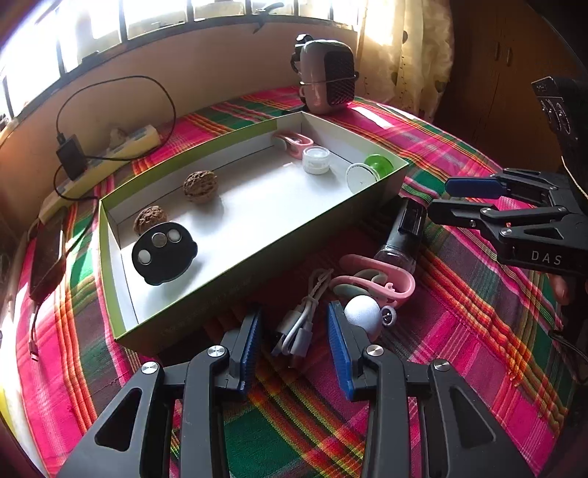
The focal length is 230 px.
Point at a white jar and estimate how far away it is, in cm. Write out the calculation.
Pixel: (315, 160)
Edge pixels: (301, 160), (330, 160)
Span in the image = 330 − 301 = 29 px
Real span ≈ 2.7 cm
Distance from the camera = focal length × real span / span in the image = 230 × 2.7 / 29 = 21.4 cm
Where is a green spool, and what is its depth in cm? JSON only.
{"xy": [368, 171], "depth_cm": 16.1}
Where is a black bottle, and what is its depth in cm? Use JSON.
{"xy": [409, 235], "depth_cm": 13.4}
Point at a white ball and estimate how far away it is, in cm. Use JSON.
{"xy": [362, 313], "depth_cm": 10.4}
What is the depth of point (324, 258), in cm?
15.1
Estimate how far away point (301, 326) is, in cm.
11.1
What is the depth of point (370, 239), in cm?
16.0
